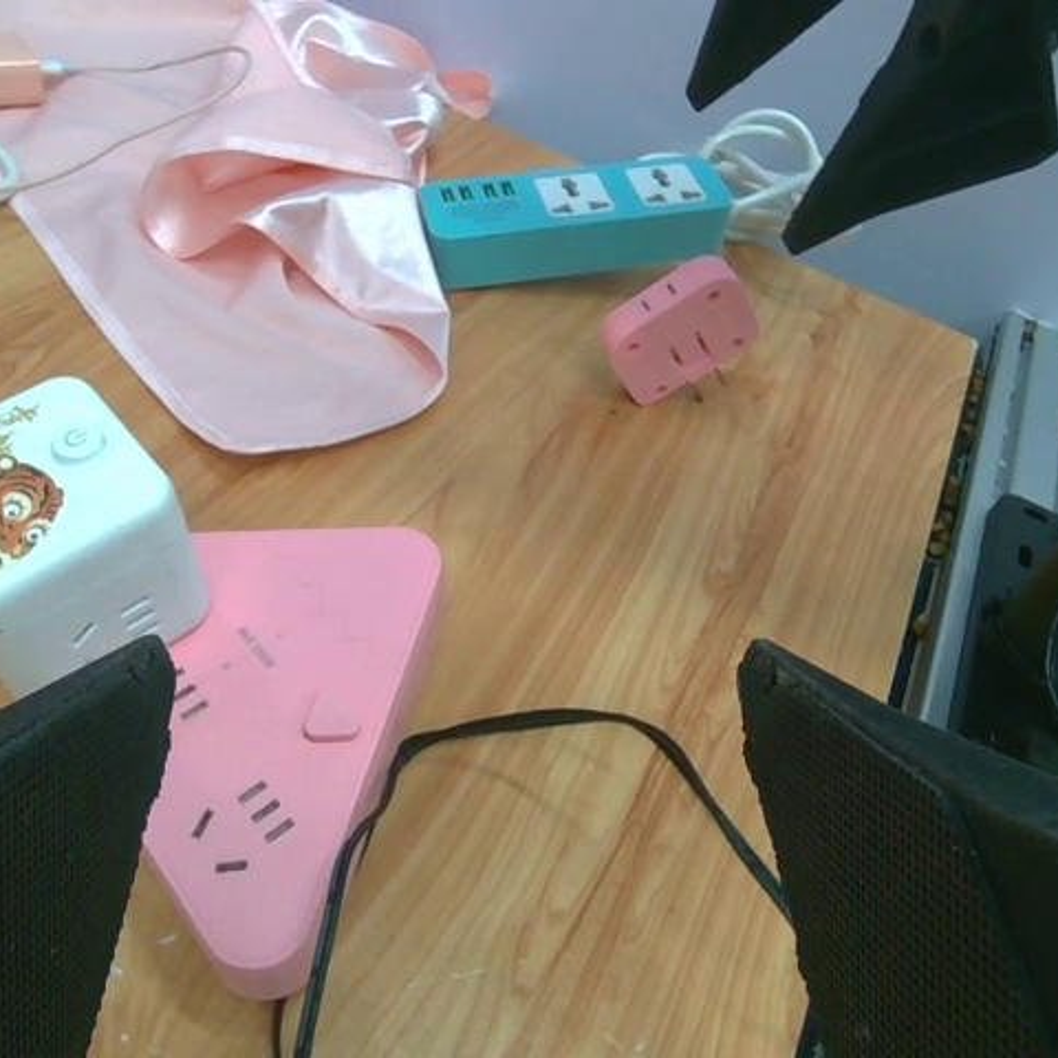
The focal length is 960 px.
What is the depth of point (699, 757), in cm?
32.2
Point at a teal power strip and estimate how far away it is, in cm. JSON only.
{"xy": [629, 214], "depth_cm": 47.4}
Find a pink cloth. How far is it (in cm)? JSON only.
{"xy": [234, 236], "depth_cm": 44.9}
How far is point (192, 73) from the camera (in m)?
0.56
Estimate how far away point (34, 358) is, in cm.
38.8
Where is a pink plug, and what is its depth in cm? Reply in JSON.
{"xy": [682, 325], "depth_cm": 41.6}
